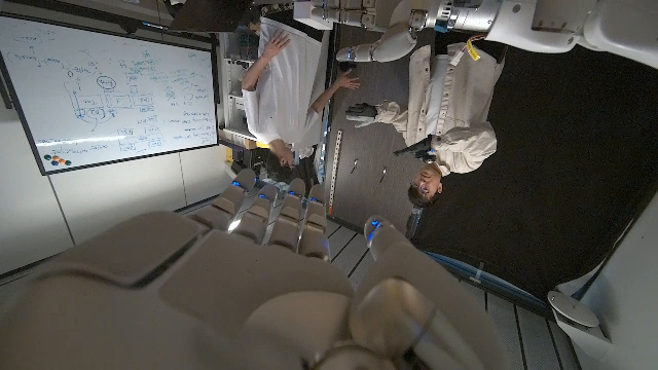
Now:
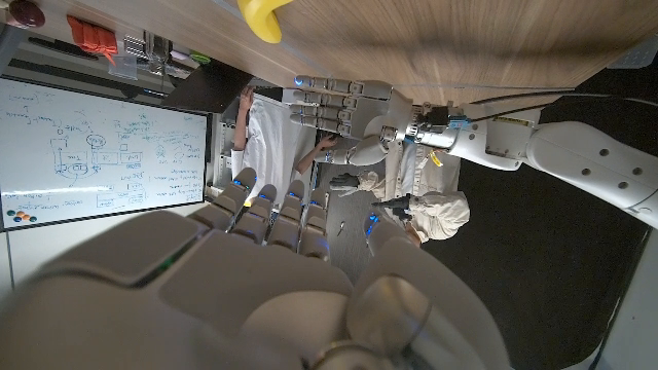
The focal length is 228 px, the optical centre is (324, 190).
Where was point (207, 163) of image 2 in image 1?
[217, 105]
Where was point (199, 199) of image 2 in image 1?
[214, 142]
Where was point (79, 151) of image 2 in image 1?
[93, 94]
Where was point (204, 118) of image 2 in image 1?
[207, 54]
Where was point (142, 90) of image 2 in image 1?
[140, 24]
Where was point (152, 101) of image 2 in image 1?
[153, 36]
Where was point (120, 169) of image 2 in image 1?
[135, 112]
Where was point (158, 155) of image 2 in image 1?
[169, 97]
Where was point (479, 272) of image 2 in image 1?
[492, 202]
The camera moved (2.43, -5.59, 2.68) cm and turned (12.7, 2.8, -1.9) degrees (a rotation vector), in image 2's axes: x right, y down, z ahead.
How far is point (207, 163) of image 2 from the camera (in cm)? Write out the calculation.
Same point in image 1: (217, 105)
Lens distortion: small
Without the rotation = (217, 105) rotated by (-12.7, -2.8, 1.9) degrees = (212, 154)
Shift in y = 154 − 163 = -9 px, too small to triangulate
Estimated depth ≈ 209.8 cm
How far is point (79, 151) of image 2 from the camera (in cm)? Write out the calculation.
Same point in image 1: (93, 94)
Lens distortion: small, but non-square pixels can throw off triangulation
Estimated depth ≈ 141.1 cm
